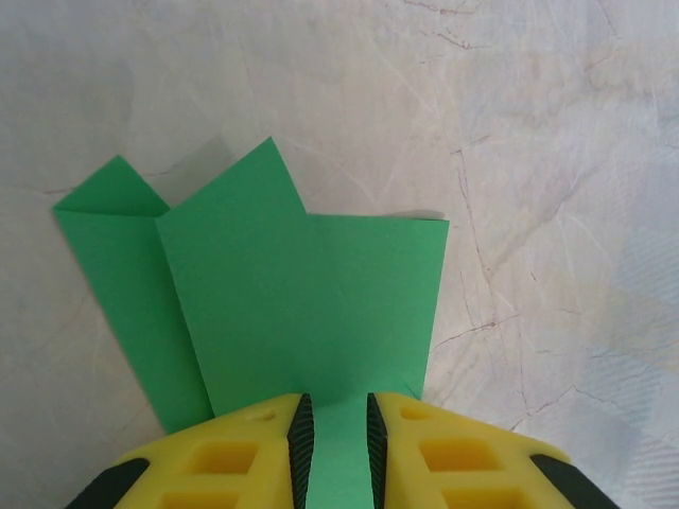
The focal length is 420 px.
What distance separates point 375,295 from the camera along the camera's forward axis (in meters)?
0.095

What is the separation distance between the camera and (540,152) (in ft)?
0.406

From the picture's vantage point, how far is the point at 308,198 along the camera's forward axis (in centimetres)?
8.1

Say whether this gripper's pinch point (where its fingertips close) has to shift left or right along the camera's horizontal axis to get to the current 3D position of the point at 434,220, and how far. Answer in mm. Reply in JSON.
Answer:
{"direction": "right", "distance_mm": 24}

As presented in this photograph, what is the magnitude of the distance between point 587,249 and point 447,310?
80mm

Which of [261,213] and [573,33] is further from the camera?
[573,33]

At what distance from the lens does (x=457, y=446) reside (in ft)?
0.230

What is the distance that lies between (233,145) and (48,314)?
0.126 ft

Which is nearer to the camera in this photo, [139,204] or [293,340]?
[139,204]

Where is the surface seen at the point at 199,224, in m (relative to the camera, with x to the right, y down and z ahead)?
(-0.022, -0.005, 0.068)

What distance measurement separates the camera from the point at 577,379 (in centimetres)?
18.2

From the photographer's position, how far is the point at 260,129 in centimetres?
7.2

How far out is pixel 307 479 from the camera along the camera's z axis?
89mm

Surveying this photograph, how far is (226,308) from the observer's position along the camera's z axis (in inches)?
2.95

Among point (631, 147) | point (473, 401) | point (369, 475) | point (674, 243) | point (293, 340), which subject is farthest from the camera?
point (674, 243)

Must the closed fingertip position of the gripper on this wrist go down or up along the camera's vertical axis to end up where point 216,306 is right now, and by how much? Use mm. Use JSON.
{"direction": "up", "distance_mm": 26}

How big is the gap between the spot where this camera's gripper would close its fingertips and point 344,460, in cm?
1.8

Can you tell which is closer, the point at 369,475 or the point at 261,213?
the point at 261,213

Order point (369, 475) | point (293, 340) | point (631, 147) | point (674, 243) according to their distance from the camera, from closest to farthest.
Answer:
1. point (293, 340)
2. point (369, 475)
3. point (631, 147)
4. point (674, 243)

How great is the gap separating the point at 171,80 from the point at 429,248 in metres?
0.066

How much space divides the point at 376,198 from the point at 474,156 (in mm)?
34

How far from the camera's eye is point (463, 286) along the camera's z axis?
117 millimetres

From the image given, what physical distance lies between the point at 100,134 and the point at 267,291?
3.8 centimetres

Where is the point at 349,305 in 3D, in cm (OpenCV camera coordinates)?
(0.4, 1.1, 9.1)

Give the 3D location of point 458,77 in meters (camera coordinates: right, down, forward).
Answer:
(0.029, -0.042, 0.097)

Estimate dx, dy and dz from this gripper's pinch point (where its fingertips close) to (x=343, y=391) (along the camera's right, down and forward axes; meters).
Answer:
(0.001, -0.004, 0.003)

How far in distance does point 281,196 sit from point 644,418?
0.988 feet
